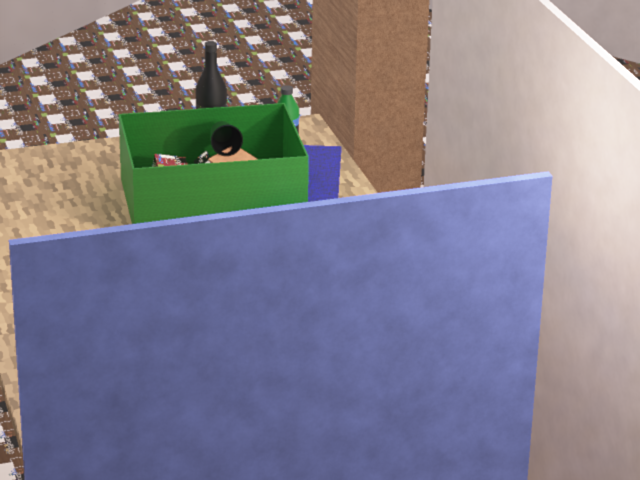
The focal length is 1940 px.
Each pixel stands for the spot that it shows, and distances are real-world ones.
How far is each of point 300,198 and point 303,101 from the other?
2.812 m

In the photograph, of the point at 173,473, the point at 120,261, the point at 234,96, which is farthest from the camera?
the point at 234,96

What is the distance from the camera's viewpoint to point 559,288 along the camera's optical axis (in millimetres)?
4412

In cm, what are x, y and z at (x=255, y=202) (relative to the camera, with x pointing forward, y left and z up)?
(442.4, 14.7, 8.6)

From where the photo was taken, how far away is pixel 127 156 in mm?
4431

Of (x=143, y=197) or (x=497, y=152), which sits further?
(x=497, y=152)

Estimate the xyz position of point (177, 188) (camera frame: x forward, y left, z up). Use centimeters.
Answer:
(436.8, 32.1, 11.6)

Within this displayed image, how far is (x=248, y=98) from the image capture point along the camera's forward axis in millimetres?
7237

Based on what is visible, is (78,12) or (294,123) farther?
(78,12)

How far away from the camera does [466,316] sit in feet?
12.154

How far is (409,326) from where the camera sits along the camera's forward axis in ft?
12.057

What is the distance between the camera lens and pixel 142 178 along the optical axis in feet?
14.235

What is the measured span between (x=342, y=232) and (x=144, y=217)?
960mm

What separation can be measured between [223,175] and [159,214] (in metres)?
0.171

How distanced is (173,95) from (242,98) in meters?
0.259

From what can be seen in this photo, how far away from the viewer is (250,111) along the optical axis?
15.230 feet

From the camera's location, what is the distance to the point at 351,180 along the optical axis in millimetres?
4677
